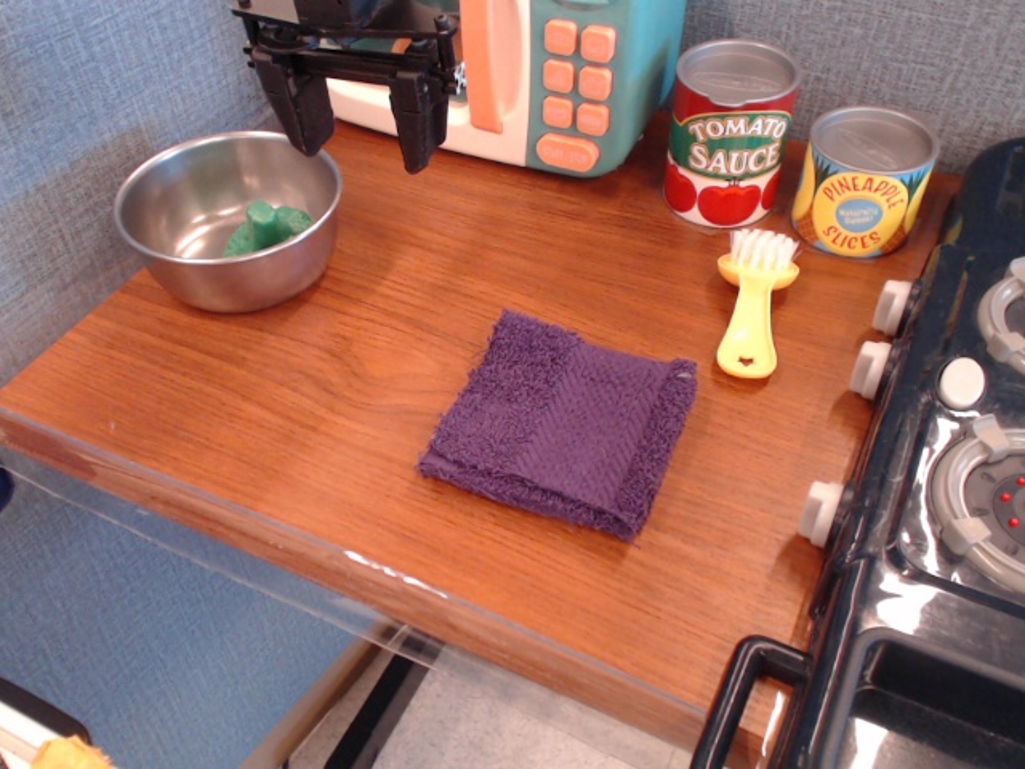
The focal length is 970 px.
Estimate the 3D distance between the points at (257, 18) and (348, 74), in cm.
4.3
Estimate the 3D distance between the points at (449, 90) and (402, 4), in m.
0.04
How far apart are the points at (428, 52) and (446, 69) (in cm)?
1.0
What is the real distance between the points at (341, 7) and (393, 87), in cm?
3.6
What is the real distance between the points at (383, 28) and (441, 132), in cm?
5.9
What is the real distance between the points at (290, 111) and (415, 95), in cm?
6.7
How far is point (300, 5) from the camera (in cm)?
38.7
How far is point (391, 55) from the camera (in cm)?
40.6
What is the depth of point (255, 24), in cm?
41.6
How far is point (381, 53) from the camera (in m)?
0.41
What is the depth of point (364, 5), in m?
0.39
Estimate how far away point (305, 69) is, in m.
0.42
